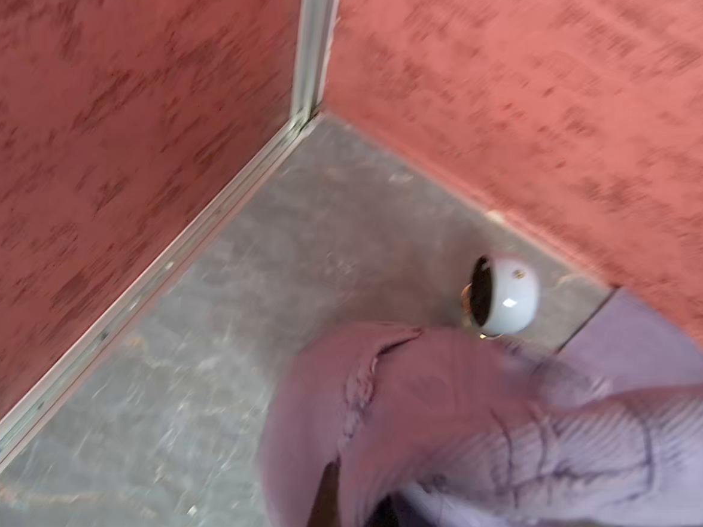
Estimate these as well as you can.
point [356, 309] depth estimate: 19.4 inches.
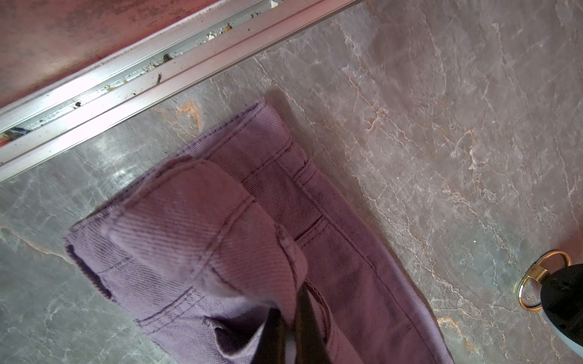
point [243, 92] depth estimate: 5.7 inches.
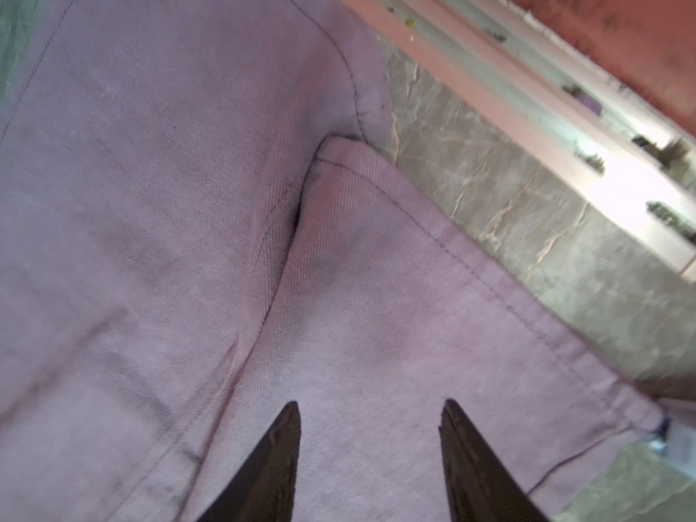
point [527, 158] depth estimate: 5.5 inches.
